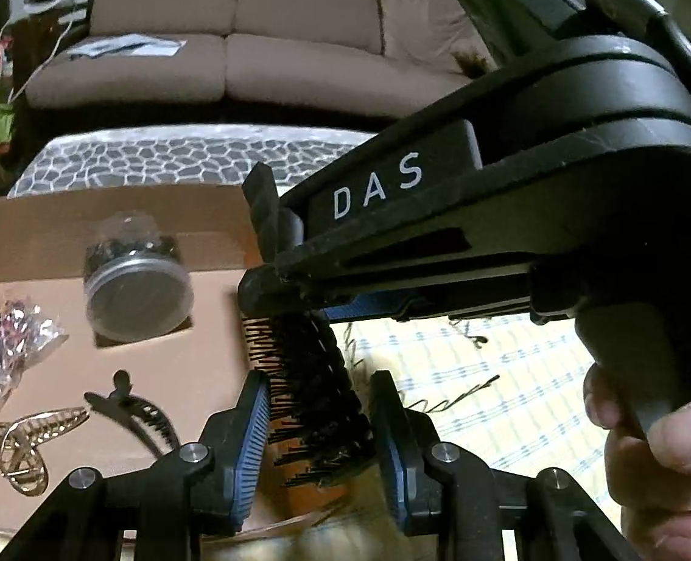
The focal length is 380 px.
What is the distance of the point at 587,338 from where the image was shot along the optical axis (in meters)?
0.068

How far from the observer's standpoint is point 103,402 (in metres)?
0.218

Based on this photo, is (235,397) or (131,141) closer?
(235,397)

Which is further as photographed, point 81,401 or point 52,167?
point 52,167

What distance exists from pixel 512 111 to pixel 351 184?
35 millimetres

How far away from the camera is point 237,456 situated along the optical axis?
0.077 m

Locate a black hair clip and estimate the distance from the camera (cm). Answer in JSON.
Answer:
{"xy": [138, 417], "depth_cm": 21.9}

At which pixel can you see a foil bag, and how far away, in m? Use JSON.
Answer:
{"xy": [10, 337], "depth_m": 0.202}

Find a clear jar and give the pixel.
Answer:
(135,289)

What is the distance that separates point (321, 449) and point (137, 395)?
7.58 inches

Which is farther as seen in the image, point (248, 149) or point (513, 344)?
point (248, 149)

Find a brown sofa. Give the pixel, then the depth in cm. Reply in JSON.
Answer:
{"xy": [248, 33], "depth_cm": 122.6}

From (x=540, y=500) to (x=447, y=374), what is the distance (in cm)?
27.6

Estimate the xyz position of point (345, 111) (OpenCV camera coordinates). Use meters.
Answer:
(0.006, -0.515, 1.062)

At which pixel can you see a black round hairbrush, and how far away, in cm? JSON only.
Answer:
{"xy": [315, 398], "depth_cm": 12.4}

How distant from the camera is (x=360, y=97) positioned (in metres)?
1.053

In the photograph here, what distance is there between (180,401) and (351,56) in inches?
52.90

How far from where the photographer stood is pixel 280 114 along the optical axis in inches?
40.11

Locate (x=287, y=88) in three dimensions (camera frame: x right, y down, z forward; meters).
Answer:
(-0.158, -0.552, 0.969)

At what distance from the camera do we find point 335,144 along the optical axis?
1.975 feet

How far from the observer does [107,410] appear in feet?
0.711

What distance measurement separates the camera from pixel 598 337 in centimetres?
6.5
